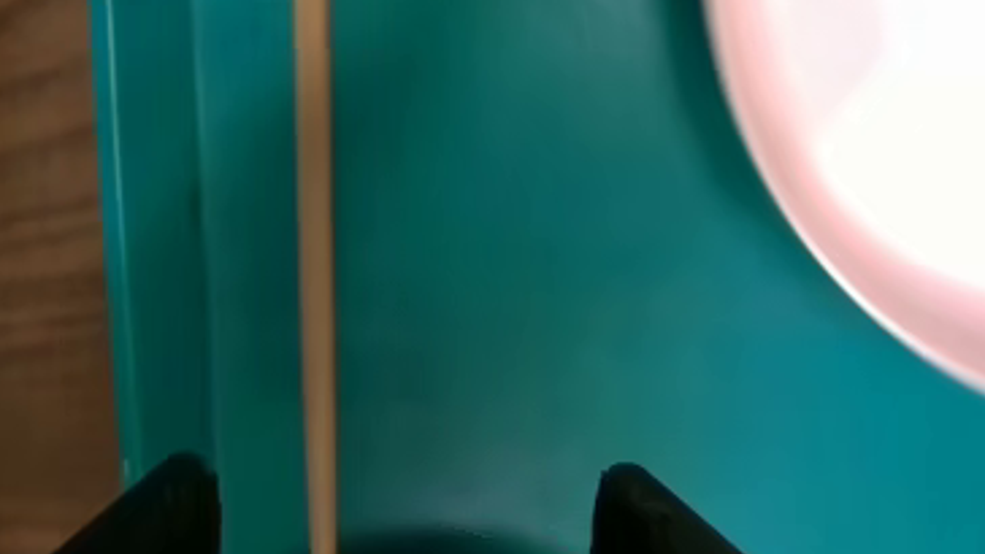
Under 20 cm from my fingertips to the thin wooden chopstick? Yes or no?
Yes.
Tell me whether the teal tray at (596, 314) is left or right of the end effector. Answer in a sentence.
Relative to my fingers, the teal tray is on my right.
